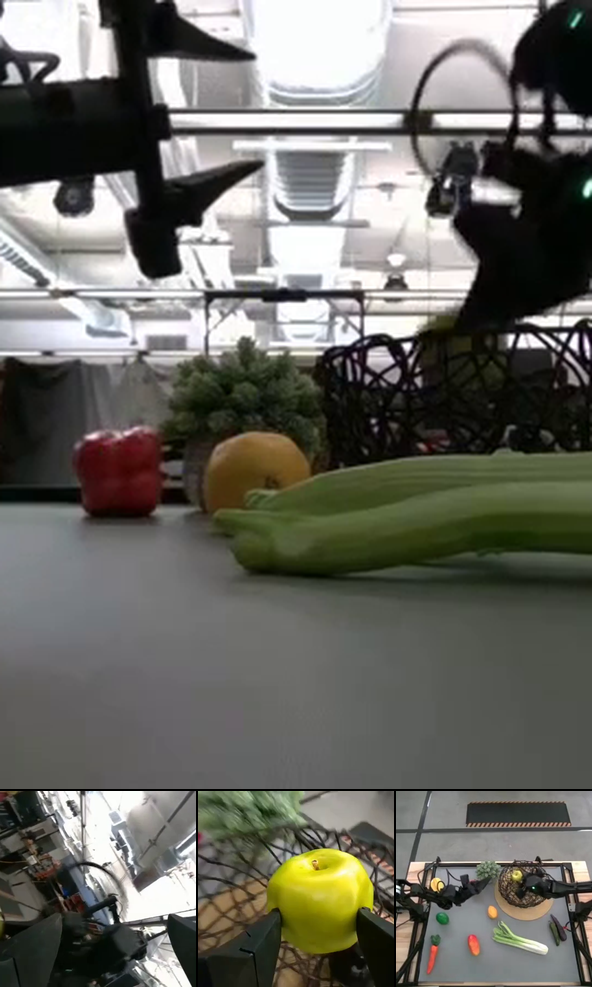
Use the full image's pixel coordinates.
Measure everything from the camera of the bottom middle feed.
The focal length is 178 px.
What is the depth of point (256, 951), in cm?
6.0
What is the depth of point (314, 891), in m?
0.091
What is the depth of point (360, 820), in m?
1.960
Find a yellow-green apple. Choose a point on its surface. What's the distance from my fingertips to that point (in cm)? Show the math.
Where the fingertips would meet: at (323, 917), depth ≈ 10.9 cm
Yellow-green apple: at (319, 900), depth ≈ 9.0 cm
Forward = object depth - fingertip depth = 9.0 - 10.9 = -1.9 cm
Right of the fingertips ≈ -0.4 cm
Down from the fingertips ≈ -1.2 cm
Straight-line distance = sqrt(forward^2 + right^2 + down^2) = sqrt((-1.9)^2 + (-0.4)^2 + (-1.2)^2) = 2.3 cm
